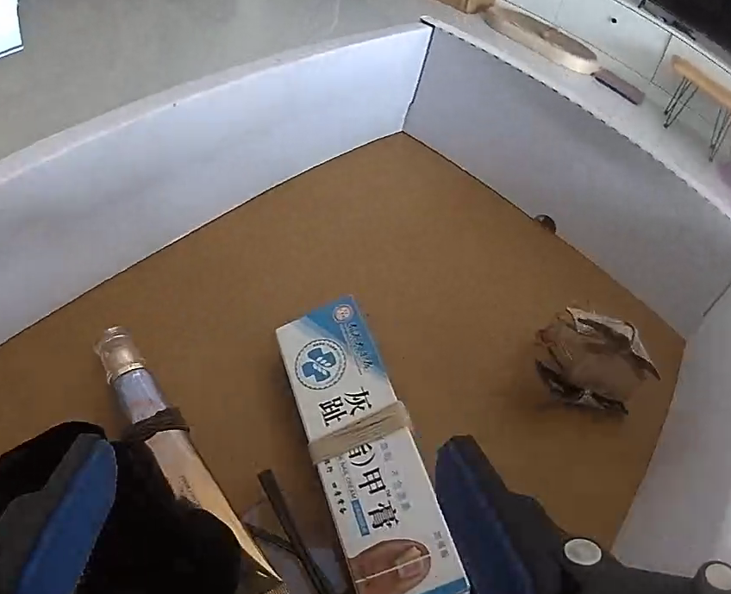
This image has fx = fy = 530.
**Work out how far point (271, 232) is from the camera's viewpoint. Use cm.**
Looks like 30.2 cm.

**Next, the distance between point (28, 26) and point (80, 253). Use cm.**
Roughly 208.8 cm in a straight line.

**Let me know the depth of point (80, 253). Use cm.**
22.5 cm, roughly.

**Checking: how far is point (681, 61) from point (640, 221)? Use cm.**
240.3 cm

